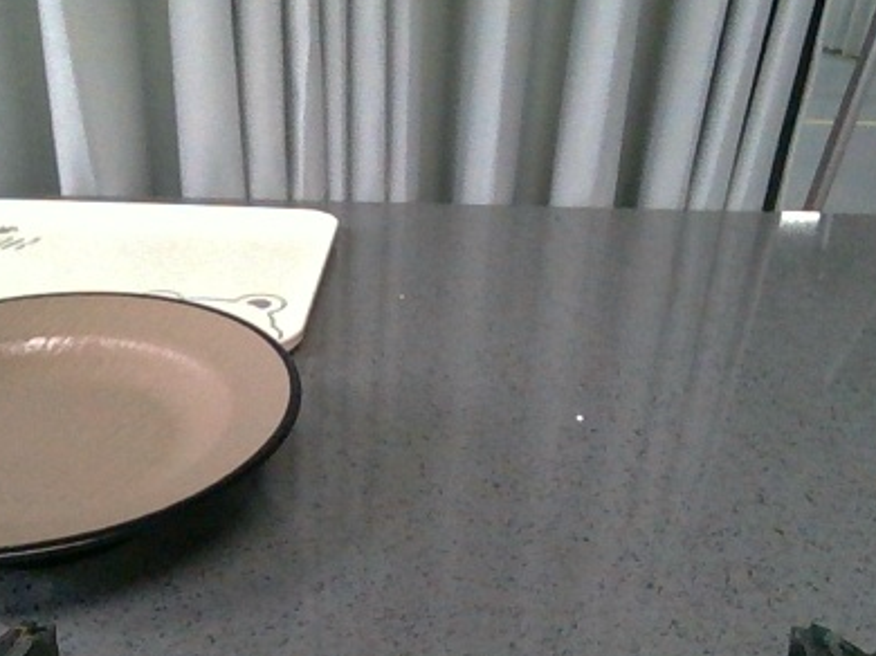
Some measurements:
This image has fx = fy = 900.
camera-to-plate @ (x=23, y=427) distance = 0.406 meters
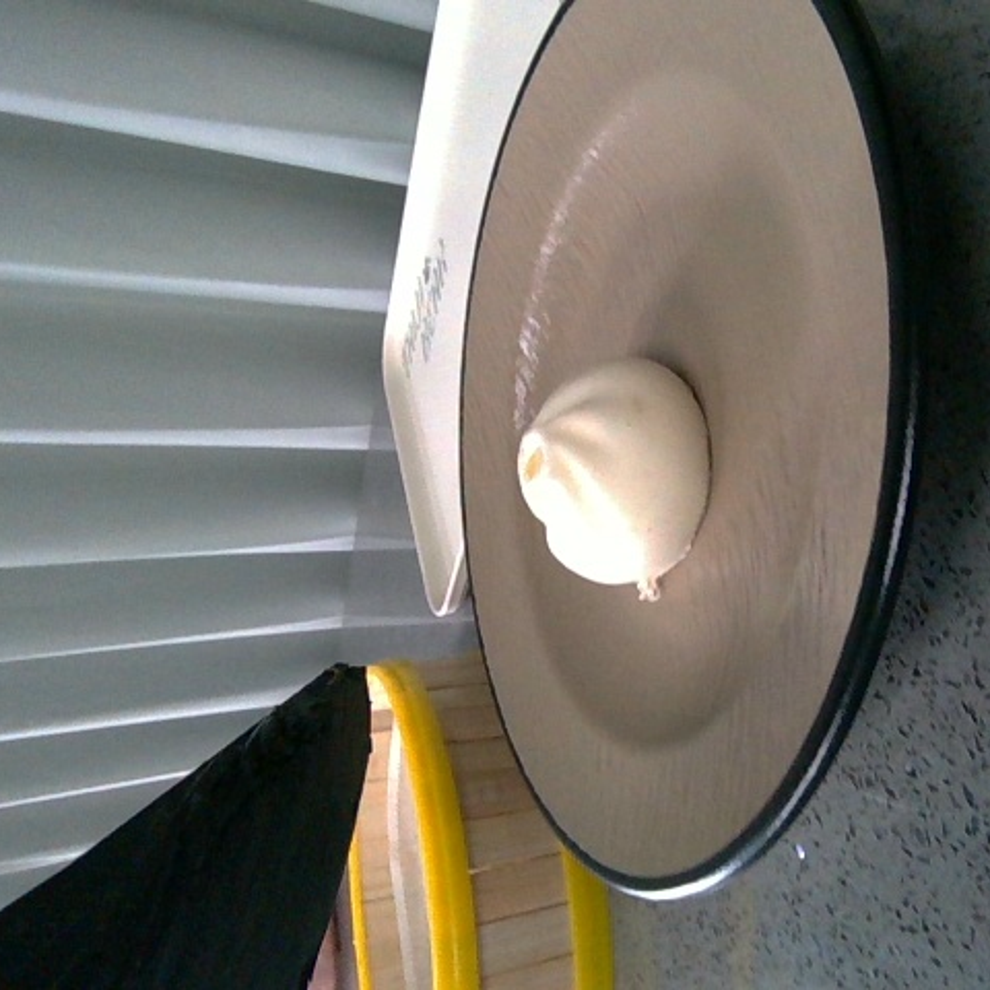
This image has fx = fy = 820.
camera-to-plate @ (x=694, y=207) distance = 0.207 meters
